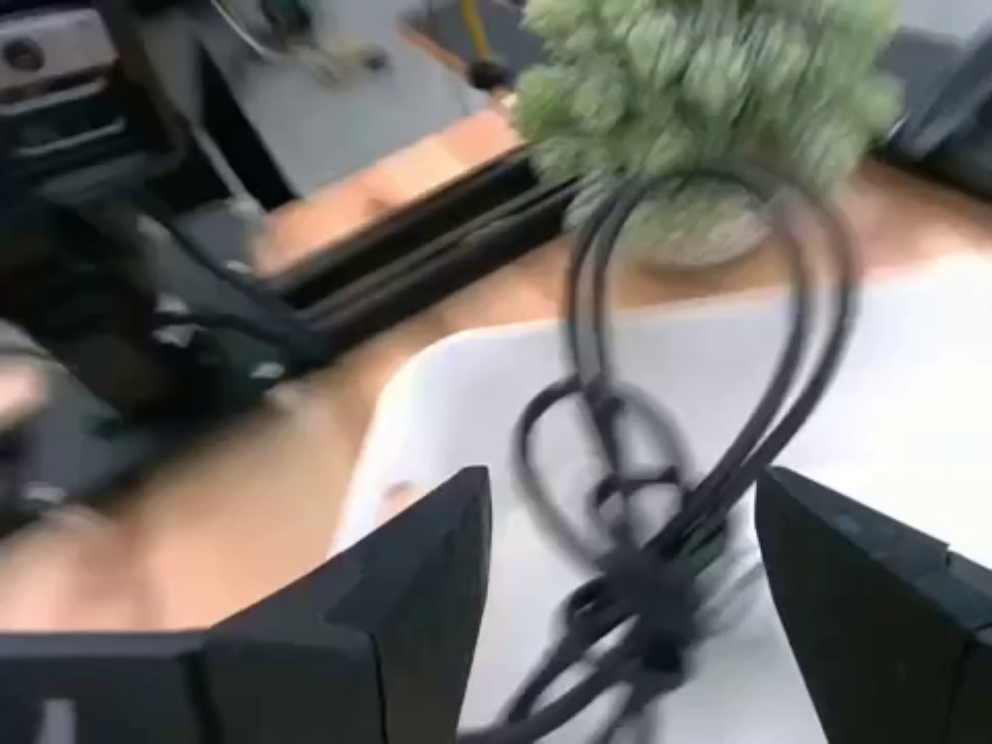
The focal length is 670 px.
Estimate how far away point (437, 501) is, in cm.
8.9
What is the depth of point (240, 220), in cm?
43.4
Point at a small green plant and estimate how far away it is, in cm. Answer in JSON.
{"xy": [683, 81], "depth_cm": 21.9}
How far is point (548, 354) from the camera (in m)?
0.20
